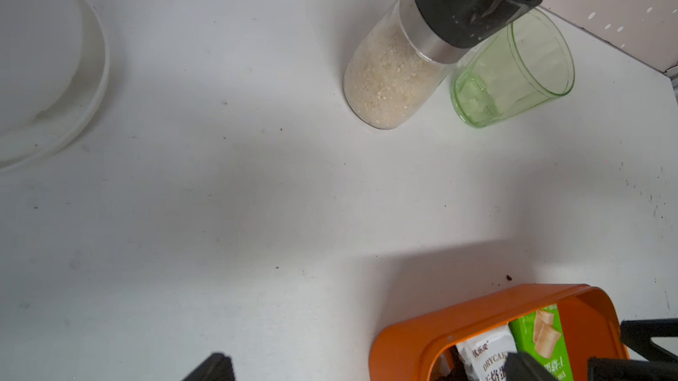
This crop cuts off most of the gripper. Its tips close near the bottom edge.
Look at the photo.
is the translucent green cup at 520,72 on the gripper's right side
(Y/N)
Y
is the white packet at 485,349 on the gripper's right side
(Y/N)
Y
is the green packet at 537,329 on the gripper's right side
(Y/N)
Y
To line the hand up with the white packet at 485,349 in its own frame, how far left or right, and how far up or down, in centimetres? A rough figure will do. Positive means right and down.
8, 8
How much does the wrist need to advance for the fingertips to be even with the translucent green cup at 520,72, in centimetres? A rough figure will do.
17
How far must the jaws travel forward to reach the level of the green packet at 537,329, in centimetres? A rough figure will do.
9
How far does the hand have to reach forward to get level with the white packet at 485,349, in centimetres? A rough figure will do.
7
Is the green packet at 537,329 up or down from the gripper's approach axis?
down
